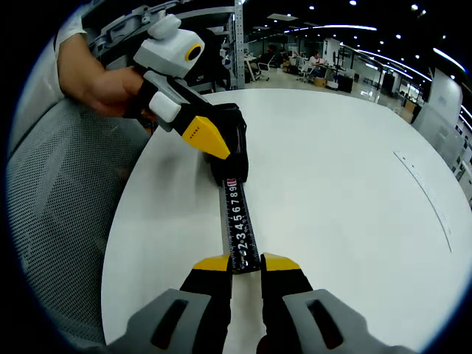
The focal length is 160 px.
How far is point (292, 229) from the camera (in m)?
0.15
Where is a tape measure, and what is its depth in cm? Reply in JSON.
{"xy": [241, 241], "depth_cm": 12.6}
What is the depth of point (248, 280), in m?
0.12
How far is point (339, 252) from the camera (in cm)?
13.0
